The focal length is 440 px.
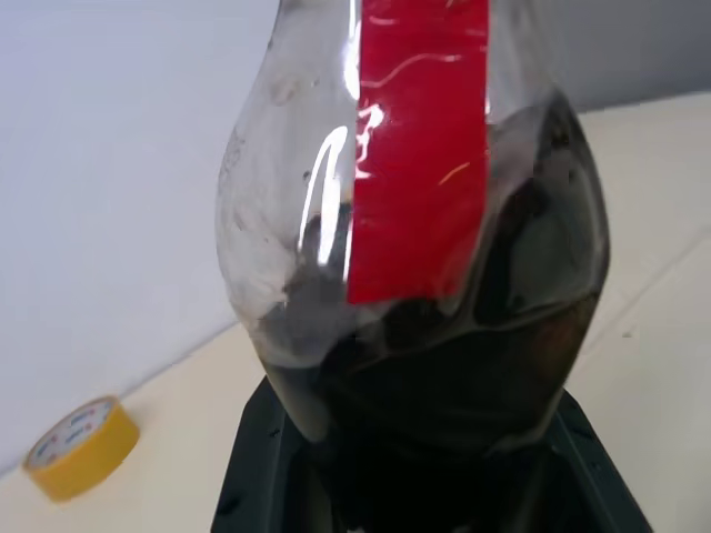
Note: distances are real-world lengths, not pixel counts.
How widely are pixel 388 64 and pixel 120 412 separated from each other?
0.434 meters

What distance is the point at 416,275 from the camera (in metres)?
0.067

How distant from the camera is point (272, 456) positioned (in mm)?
62

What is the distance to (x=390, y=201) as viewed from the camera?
66 mm

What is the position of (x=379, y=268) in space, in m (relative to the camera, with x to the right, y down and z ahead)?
(0.004, 0.000, 0.067)

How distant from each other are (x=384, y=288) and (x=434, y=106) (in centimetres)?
2.8

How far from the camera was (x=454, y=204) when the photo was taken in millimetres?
66

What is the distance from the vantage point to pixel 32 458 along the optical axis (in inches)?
14.94

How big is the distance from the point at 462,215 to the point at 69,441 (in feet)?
1.441

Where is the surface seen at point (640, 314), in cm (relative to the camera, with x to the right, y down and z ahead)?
(18.0, 2.8, 27.1)

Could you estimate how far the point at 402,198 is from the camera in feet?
0.215

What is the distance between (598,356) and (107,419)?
1.288 feet

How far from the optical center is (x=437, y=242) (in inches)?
2.61

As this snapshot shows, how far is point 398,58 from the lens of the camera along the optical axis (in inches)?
2.45

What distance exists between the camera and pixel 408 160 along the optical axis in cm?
6.5

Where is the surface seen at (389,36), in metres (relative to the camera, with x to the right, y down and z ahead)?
(0.005, -0.033, 0.061)
